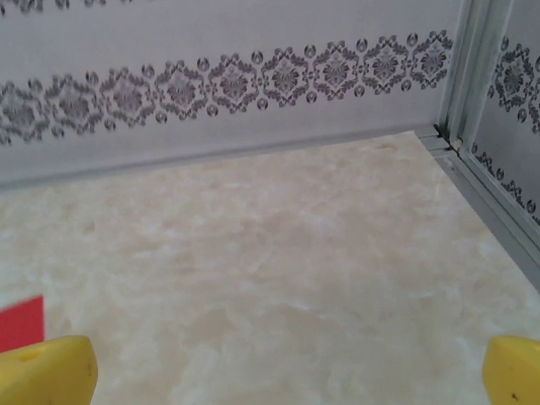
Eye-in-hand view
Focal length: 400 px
Input: My fingers vs the red sheet @ (4,329): how far apart, left to right?
[a] 0.22 metres left
[b] 0.22 metres right
Output: a
Input: Tell me the along-axis distance from the gripper's tips to the red sheet @ (4,329).
[a] 0.25 metres
[b] 0.16 metres
[c] 0.40 metres
Output: b
